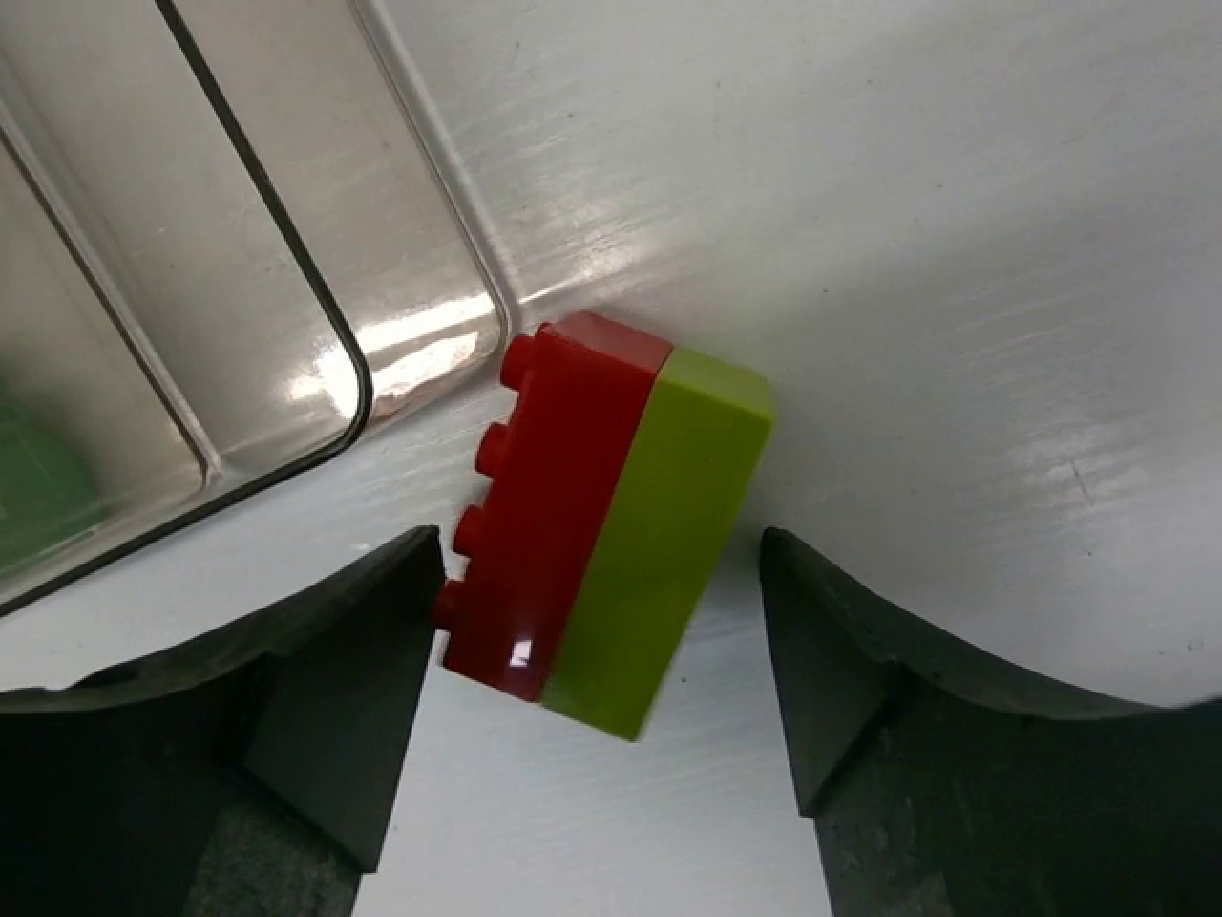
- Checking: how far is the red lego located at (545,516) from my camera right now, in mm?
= 120
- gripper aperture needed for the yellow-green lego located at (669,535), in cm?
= 1.9
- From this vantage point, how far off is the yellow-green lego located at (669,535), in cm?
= 11.8
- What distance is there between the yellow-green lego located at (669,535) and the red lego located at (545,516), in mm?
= 20
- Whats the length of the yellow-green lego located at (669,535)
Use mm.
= 67
